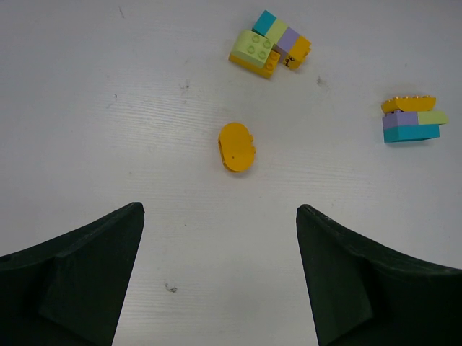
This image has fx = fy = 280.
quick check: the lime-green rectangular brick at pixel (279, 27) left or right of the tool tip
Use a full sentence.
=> Horizontally, the lime-green rectangular brick at pixel (279, 27) is offset from the gripper to the right.
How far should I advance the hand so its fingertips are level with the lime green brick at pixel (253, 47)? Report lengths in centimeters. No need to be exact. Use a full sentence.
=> The remaining forward travel before the fingers are even with the lime green brick at pixel (253, 47) is 27 centimeters.
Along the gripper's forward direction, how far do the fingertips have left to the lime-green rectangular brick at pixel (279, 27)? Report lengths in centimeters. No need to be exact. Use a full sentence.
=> The approach-axis offset between the TCP and the lime-green rectangular brick at pixel (279, 27) is 31 centimeters.
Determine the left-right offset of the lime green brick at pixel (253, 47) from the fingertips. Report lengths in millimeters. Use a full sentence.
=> The left/right displacement of the lime green brick at pixel (253, 47) relative to the tool tip is 36 millimeters right.
